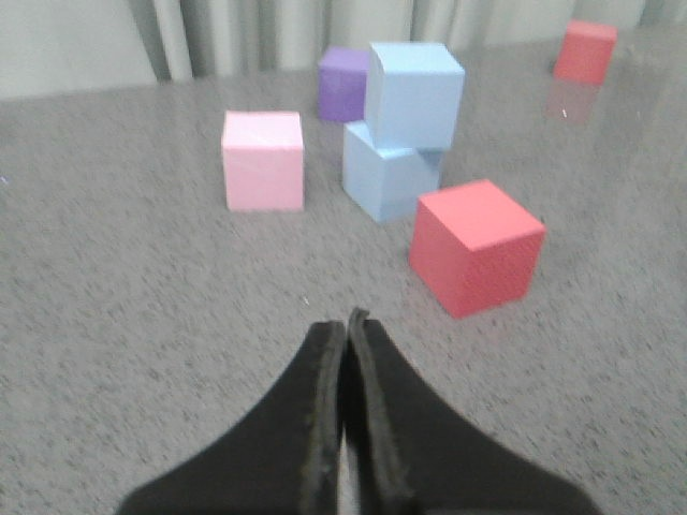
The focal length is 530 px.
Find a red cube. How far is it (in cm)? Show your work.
Location: (583, 61)
Edge pixels: (562, 45), (609, 60)
Size in the image = √((609 − 562)² + (60 − 45)²) = 49 px
Physical size ≈ 6.2 cm
Distance = focal length × physical size / size in the image = 530 × 6.2 / 49 = 67.1 cm
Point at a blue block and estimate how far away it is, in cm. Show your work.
Location: (413, 91)
Edge pixels: (412, 147), (416, 43)
Size in the image = √((416 − 412)² + (147 − 43)²) = 104 px
Physical size ≈ 8.1 cm
Distance = focal length × physical size / size in the image = 530 × 8.1 / 104 = 41.3 cm
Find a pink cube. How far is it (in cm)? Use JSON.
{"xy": [261, 142], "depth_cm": 41.1}
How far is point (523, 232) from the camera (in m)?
0.334
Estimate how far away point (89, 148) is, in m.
0.512
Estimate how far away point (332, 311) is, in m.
0.353
